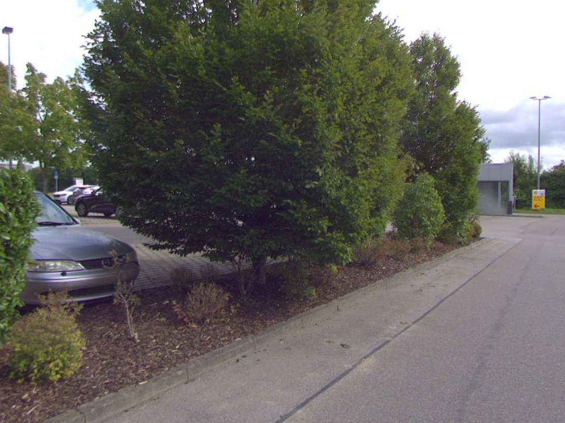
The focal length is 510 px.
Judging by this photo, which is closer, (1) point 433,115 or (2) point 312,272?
(2) point 312,272

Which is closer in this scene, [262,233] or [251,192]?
[251,192]

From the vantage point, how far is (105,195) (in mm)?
6505

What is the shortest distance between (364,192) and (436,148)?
340 inches

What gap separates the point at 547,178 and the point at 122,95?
6580 centimetres

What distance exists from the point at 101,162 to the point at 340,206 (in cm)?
272

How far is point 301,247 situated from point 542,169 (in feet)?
215

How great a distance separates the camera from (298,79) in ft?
17.2

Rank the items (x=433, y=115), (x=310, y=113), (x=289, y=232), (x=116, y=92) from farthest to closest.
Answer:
(x=433, y=115) → (x=289, y=232) → (x=116, y=92) → (x=310, y=113)

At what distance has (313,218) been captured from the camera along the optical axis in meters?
5.56

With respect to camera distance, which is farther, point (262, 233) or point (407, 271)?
point (407, 271)

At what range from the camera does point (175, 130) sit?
18.0ft

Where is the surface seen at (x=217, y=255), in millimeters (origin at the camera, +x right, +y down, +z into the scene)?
(-744, 480, 5727)

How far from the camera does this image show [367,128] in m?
5.99

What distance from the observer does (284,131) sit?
5.05 metres

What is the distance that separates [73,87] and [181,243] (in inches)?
92.0

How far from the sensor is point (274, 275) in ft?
25.9

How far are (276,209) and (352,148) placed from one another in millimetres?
1104

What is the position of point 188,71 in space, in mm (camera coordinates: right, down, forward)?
(-934, -1328, 4934)

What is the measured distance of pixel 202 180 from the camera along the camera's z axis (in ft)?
17.0

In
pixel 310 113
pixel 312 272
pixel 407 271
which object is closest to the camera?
pixel 310 113

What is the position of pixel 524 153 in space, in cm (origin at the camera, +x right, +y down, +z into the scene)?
(2863, -666, 6273)

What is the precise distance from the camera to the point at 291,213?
5478 millimetres
